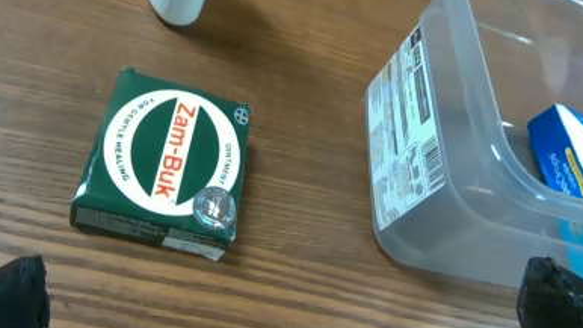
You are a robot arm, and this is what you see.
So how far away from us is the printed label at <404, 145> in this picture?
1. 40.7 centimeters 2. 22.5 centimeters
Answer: 2
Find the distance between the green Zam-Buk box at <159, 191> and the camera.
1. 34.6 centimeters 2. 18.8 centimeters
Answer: 2
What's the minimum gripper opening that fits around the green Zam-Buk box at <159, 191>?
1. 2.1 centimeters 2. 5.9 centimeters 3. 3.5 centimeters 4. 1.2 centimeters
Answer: 2
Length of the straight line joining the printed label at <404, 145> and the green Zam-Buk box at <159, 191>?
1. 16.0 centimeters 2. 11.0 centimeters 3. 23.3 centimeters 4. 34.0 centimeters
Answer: 2
